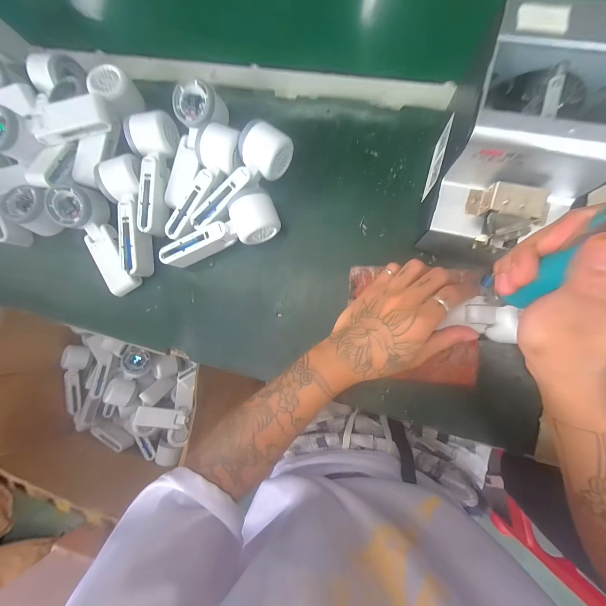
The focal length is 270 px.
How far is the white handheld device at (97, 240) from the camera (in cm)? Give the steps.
Opposite edges: (56, 186), (137, 288)
True size ≈ 18.2 cm
Size in the image = √((137 - 56)² + (288 - 186)²) = 130 px
Depth = focal length · true size / size in the image = 270 · 18.2 / 130 = 37.8 cm
